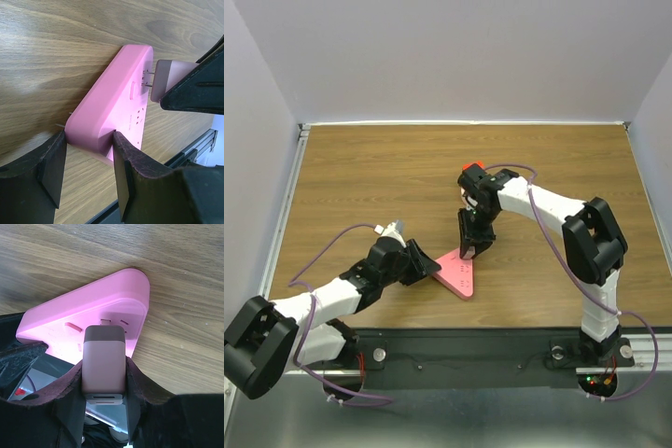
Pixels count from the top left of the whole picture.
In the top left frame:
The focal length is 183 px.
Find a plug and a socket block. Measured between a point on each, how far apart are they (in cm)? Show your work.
Plug: pixel (166, 80), depth ~ 16.5 cm
Socket block: pixel (121, 100), depth ~ 15.2 cm
Gap in the image plane ~ 4.7 cm
Depth gap = 16.5 - 15.2 = 1.3 cm
Distance = sqrt(gap in the image plane**2 + depth gap**2) = sqrt(4.7**2 + 1.3**2) = 4.9 cm
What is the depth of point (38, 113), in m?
0.151
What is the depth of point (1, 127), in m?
0.133
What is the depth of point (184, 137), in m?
0.455
